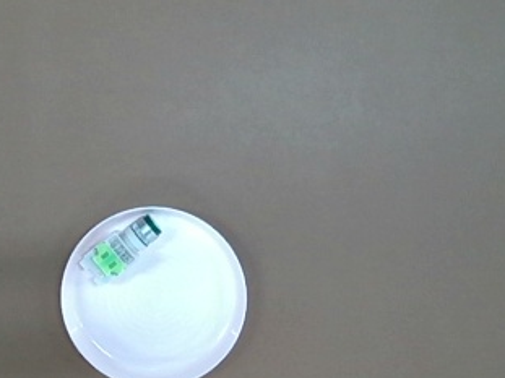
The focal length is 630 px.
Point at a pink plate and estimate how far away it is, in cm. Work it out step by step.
Location: (185, 338)
Edges: (60, 297), (247, 297)
Apparent size = 247 - 60 = 187 px
True size ≈ 18.6 cm
Depth = focal length * true size / apparent size = 630 * 18.6 / 187 = 62.7 cm
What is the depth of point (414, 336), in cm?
63.9
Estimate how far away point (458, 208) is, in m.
0.618
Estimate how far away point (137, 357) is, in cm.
64.8
